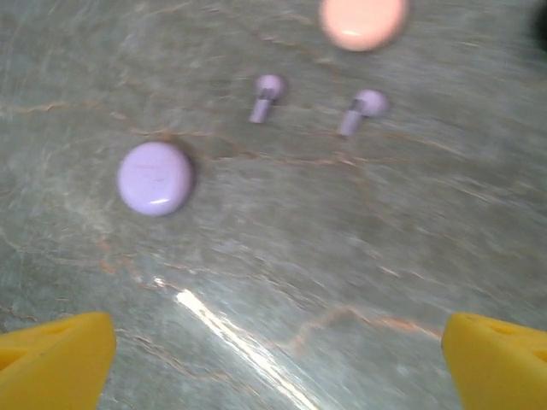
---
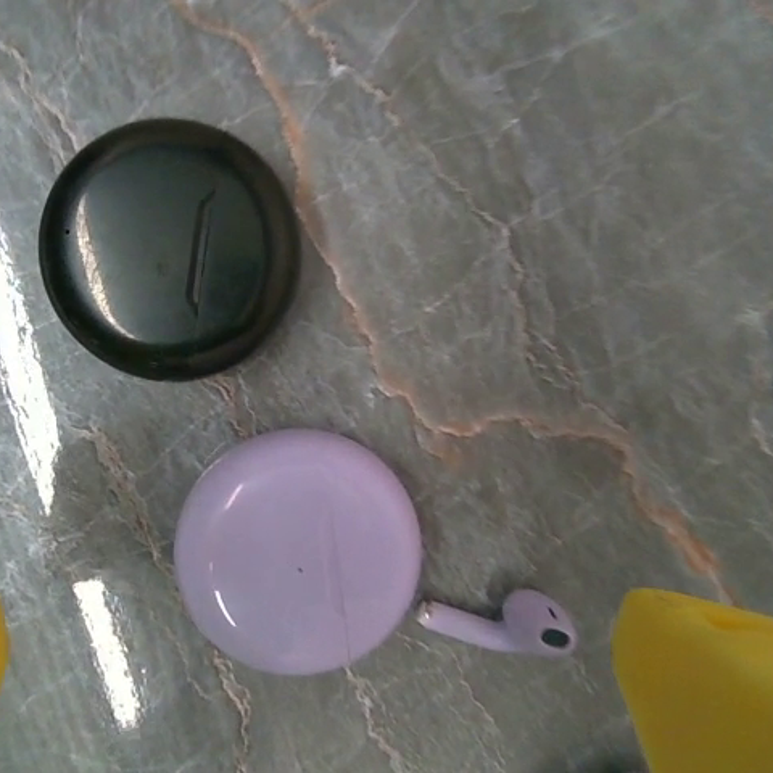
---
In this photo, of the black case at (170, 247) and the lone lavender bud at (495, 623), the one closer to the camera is the black case.
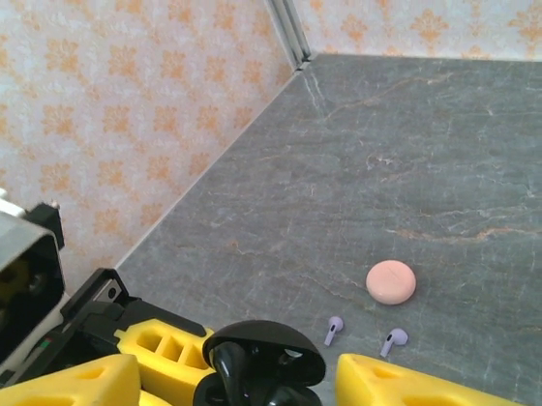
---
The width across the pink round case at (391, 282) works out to 5 cm.
